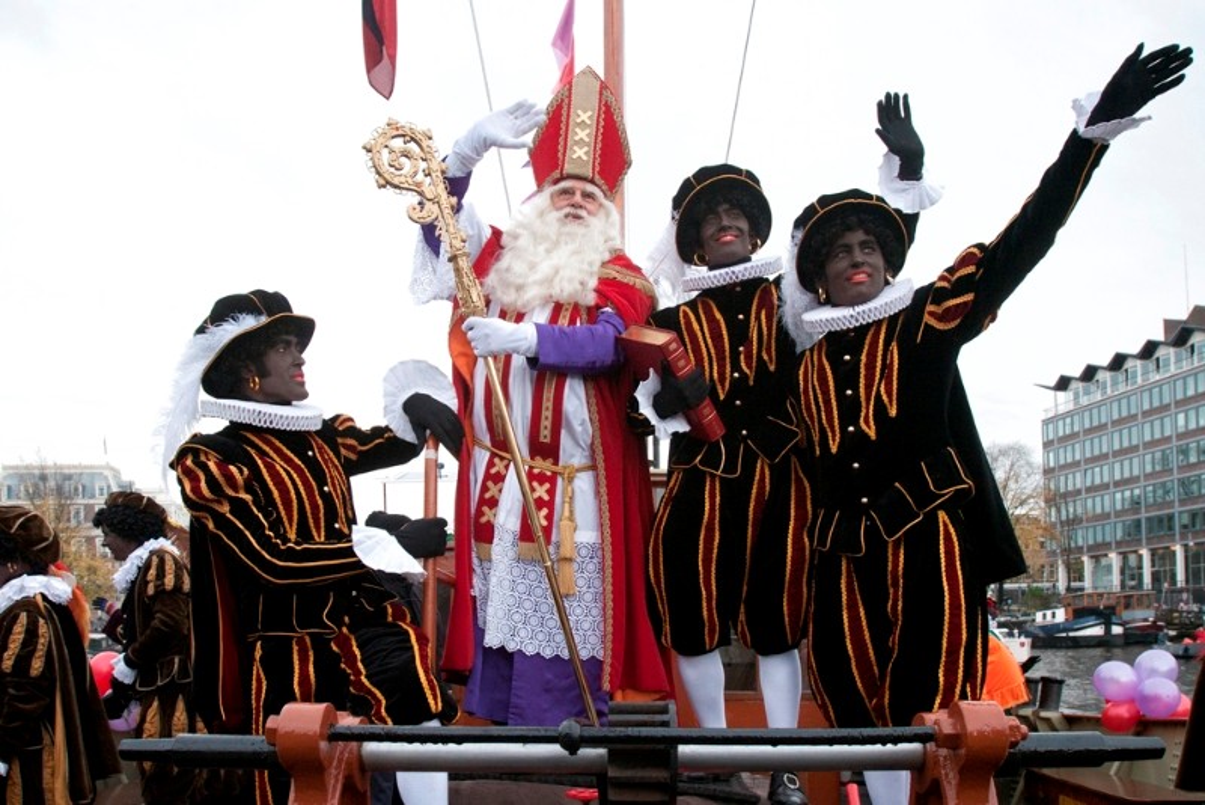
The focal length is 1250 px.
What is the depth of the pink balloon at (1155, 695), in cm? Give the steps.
Opposite edges: (1134, 698), (1181, 698)
True span ≈ 22.6 cm
Span in the image = 1181 − 1134 = 47 px
Distance = focal length × true span ÷ span in the image = 1250 × 22.6 ÷ 47 = 601.1 cm
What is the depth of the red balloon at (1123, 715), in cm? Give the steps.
Opposite edges: (1100, 717), (1140, 717)
True span ≈ 20.0 cm
Span in the image = 1140 − 1100 = 40 px
Distance = focal length × true span ÷ span in the image = 1250 × 20.0 ÷ 40 = 625.0 cm
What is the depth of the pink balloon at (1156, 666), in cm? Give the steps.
Opposite edges: (1133, 665), (1178, 664)
True span ≈ 22.9 cm
Span in the image = √((1178 − 1133)² + (665 − 664)²) = 45 px
Distance = focal length × true span ÷ span in the image = 1250 × 22.9 ÷ 45 = 636.1 cm
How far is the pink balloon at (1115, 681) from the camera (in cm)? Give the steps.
Opposite edges: (1092, 680), (1139, 680)
True span ≈ 23.7 cm
Span in the image = 1139 − 1092 = 47 px
Distance = focal length × true span ÷ span in the image = 1250 × 23.7 ÷ 47 = 630.3 cm
